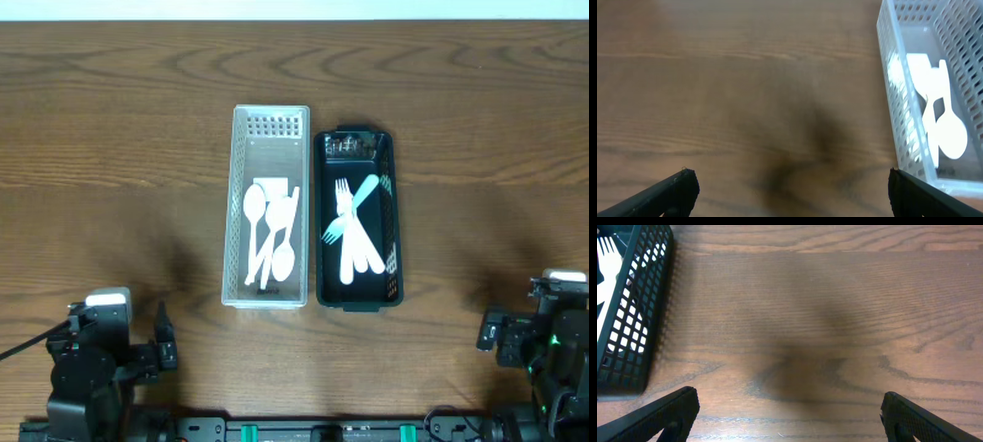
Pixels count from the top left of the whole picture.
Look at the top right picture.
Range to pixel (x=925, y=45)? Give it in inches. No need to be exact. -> 14 in
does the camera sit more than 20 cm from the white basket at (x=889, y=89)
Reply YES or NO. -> YES
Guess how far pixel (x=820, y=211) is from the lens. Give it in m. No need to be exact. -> 0.24 m
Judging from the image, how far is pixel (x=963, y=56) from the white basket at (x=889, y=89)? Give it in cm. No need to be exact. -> 13 cm
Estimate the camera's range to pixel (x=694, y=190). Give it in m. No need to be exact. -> 0.09 m
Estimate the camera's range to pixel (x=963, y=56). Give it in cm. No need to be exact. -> 31 cm
